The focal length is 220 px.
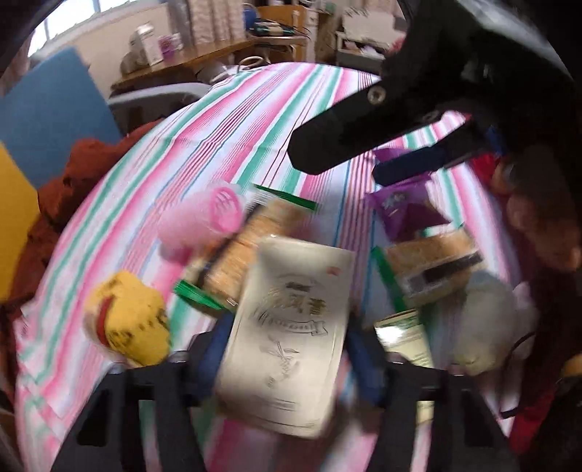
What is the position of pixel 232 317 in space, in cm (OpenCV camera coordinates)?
(-2.7, 3.2, 10.5)

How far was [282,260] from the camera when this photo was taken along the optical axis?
0.373 feet

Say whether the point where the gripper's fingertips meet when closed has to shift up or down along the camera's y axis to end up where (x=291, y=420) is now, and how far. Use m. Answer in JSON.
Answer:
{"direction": "down", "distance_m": 0.039}

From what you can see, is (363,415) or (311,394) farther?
(363,415)

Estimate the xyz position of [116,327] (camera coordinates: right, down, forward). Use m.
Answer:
(-0.096, 0.042, 0.094)

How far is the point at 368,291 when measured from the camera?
0.153 meters

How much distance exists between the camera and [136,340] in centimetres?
10.1

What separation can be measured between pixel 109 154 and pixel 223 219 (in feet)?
0.825

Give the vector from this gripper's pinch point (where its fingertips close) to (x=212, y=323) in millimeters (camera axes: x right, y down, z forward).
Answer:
(-50, 14, 11)

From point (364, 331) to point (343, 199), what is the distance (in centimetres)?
13.0

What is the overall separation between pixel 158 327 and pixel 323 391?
4.17 inches

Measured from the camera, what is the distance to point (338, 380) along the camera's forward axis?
4.86 inches

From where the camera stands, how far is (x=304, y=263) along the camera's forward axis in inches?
4.44

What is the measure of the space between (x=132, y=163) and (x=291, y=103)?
9.51 inches

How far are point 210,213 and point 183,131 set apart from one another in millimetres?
201

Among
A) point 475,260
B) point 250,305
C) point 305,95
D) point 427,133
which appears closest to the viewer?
point 250,305

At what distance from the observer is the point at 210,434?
0.104 meters

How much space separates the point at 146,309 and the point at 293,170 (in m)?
0.177

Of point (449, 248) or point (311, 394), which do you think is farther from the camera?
point (449, 248)

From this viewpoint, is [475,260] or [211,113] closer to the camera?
[475,260]

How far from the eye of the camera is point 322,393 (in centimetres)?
8.3

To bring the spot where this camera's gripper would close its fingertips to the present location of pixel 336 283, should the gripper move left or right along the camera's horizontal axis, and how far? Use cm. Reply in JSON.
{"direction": "right", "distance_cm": 2.5}

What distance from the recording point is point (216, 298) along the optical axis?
5.32 inches

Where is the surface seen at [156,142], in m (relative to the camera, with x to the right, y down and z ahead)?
(-0.173, -0.146, 0.235)

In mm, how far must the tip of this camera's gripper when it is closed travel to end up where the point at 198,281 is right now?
61

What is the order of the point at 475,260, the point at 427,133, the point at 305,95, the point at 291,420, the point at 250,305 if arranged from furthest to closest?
the point at 305,95 → the point at 427,133 → the point at 475,260 → the point at 250,305 → the point at 291,420

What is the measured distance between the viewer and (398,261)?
0.479 feet
